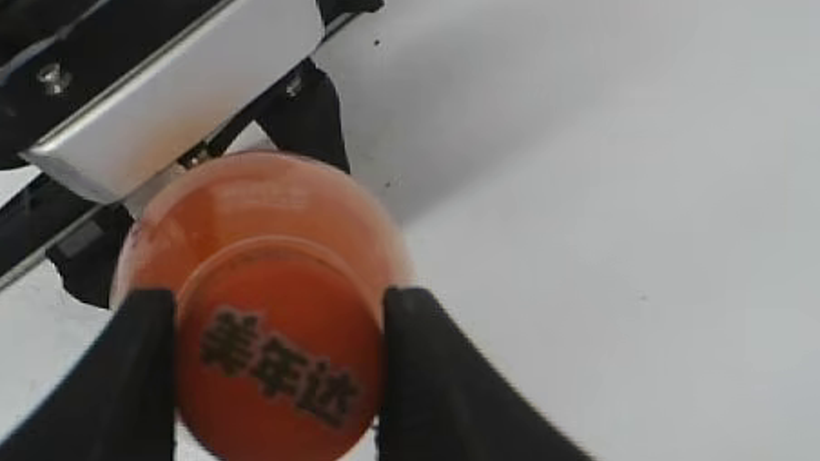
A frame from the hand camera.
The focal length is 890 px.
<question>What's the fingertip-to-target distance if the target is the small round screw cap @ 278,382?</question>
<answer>0.9 cm</answer>
